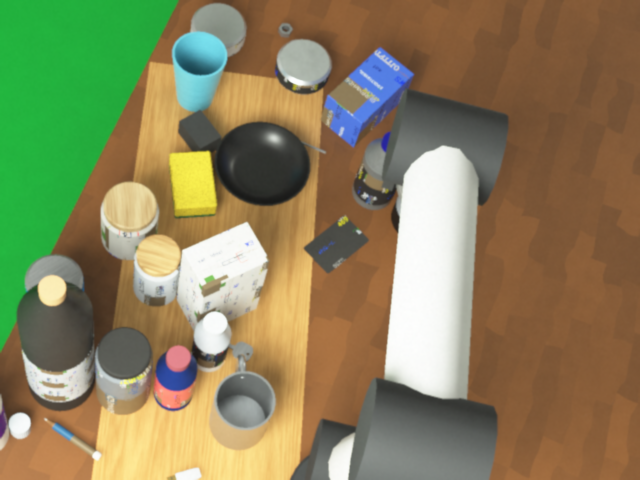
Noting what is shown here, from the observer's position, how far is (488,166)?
121.1 centimetres

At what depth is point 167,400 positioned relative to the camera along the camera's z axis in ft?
5.259

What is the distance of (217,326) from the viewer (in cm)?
157.3

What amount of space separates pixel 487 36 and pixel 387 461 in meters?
1.134

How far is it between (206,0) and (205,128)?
0.259m

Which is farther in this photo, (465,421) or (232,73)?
(232,73)

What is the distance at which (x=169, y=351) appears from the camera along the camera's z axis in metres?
1.529

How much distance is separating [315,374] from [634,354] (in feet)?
1.558

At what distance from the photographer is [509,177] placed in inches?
74.14

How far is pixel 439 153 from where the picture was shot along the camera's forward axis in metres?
1.203

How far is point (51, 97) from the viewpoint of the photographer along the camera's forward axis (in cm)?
288.8

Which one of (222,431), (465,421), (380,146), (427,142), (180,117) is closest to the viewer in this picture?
(465,421)

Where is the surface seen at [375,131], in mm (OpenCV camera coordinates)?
(86, -167, 1882)

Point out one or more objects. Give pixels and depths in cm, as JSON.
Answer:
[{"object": "bowl", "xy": [262, 163], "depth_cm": 182.2}, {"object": "bottle", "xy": [211, 342], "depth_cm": 158.8}]

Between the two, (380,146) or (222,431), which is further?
(380,146)

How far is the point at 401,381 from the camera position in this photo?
106.1 cm

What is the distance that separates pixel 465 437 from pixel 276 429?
0.667 m

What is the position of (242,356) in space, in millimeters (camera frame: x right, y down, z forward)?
(-102, 154, 1609)
